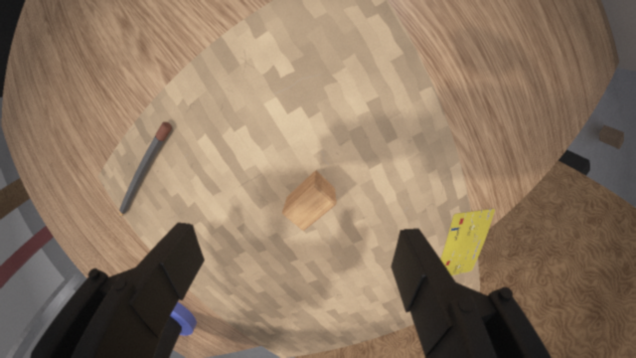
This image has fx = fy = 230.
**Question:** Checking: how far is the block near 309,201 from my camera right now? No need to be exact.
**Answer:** 146 mm

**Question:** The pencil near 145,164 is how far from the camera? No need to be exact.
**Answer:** 159 mm

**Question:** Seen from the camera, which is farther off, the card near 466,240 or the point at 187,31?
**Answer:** The card near 466,240

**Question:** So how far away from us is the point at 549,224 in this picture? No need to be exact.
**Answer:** 354 mm

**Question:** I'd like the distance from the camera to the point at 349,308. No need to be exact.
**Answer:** 232 mm

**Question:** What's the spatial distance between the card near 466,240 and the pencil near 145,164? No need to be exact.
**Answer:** 314 mm

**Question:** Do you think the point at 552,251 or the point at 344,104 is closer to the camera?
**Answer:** The point at 344,104

